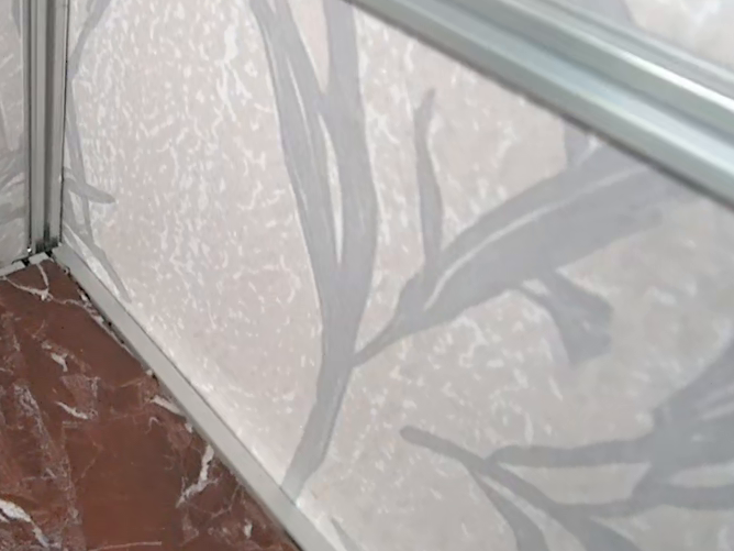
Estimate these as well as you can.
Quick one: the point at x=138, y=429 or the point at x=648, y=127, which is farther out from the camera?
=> That would be the point at x=138, y=429.
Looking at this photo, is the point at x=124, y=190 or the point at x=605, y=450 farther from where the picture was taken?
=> The point at x=124, y=190.
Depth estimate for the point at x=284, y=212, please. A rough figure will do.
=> Somewhere near 558 millimeters.
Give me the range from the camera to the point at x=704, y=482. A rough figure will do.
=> 430 millimeters or so.
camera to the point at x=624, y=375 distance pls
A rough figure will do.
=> Approximately 437 millimeters.
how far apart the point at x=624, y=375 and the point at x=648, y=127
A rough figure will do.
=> Around 130 millimeters.
